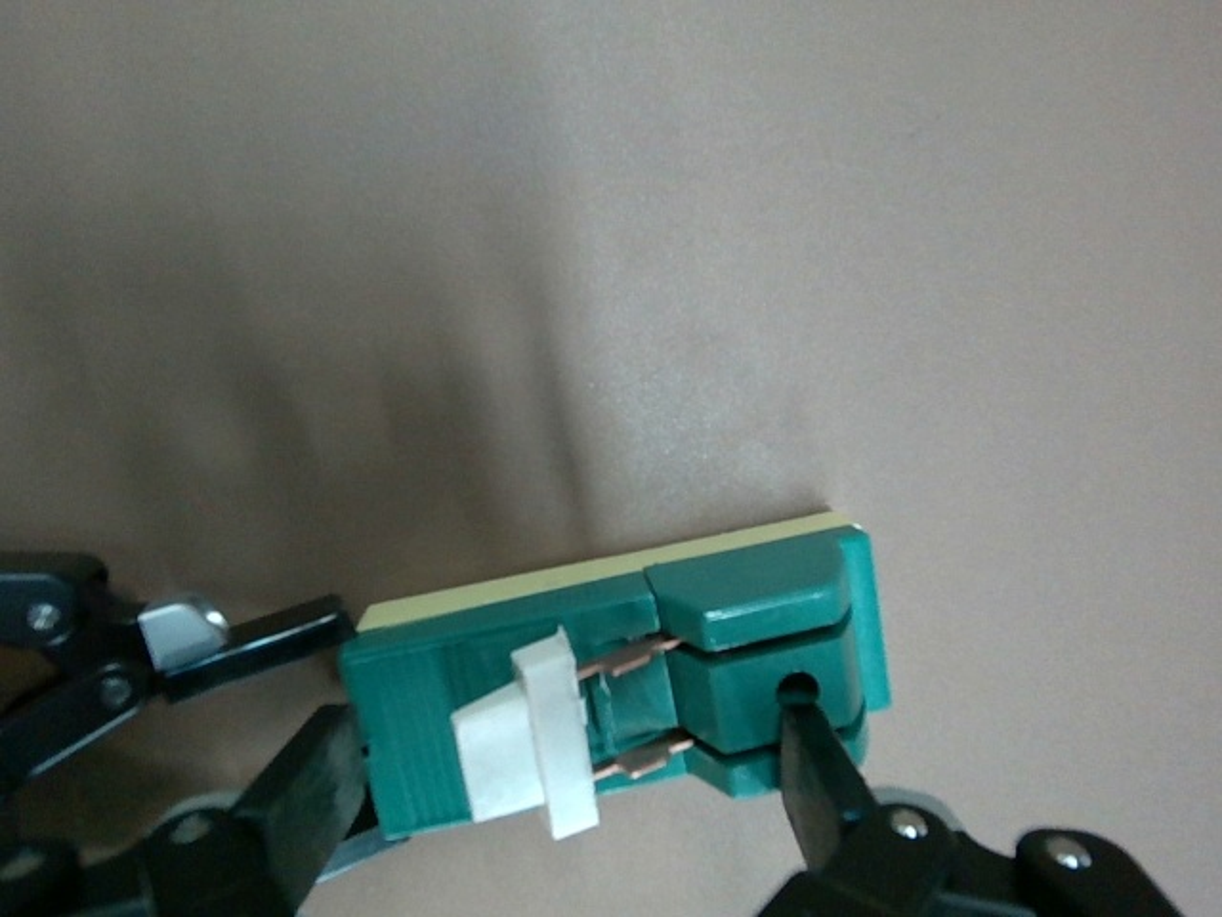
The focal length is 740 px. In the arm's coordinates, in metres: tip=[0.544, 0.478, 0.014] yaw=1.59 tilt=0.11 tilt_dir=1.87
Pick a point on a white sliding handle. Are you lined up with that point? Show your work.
White sliding handle: pixel (537, 736)
Spot straight below the gripper: (567, 730)
Error right in the image ≈ -0.007 m
Error up in the image ≈ 0.009 m
Image right, in the arm's axes = (cos(yaw), sin(yaw)) = (cos(1.59), sin(1.59)) = (-0.019, 1.000)
Image up, in the arm's axes = (-sin(yaw), cos(yaw)) = (-1.000, -0.019)
Move = error right × image right + error up × image up = -0.007 × (-0.019, 1.000) + 0.009 × (-1.000, -0.019) = (-0.009, -0.007) m
Goal = tip + move = (0.544, 0.478) + (-0.009, -0.007) = (0.535, 0.471) m
Distance to move = √((-0.009)² + (-0.007)²) = 0.011 m
Lined up (within 0.02 m)? 0.011 < 0.02, so yes
